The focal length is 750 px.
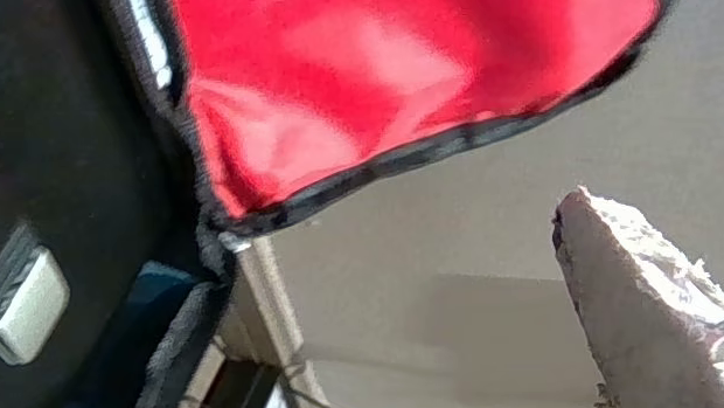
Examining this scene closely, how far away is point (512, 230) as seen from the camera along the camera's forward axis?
0.453 metres

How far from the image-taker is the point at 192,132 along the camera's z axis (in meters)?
0.267

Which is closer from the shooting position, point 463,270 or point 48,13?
point 48,13

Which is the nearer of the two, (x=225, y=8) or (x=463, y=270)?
(x=225, y=8)

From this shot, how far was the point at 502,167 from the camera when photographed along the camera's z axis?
0.417 metres

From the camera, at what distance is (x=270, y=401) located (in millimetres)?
659

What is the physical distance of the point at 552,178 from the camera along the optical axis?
413 mm

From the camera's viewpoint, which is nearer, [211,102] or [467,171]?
[211,102]

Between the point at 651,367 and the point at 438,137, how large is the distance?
0.719 feet

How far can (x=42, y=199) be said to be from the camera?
0.214 m

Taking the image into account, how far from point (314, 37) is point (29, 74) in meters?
0.105

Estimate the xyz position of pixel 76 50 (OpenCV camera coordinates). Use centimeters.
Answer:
(-8.7, -4.7, 22.3)

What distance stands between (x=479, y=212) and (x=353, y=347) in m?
0.222

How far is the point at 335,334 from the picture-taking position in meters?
0.617

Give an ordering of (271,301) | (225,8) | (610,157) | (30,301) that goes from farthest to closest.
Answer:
(271,301), (610,157), (225,8), (30,301)

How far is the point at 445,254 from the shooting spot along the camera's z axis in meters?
0.491

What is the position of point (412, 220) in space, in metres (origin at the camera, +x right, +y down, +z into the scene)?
(0.029, 0.010, 0.475)

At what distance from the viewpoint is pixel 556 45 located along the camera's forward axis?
0.300 meters

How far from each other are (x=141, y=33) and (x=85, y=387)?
12.0 centimetres

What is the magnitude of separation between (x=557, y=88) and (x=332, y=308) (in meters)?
0.313

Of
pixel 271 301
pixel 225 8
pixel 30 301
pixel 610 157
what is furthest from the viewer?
pixel 271 301

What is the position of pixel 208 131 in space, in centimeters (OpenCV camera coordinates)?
(-5.7, -2.7, 27.5)

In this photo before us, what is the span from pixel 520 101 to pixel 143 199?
0.152 meters
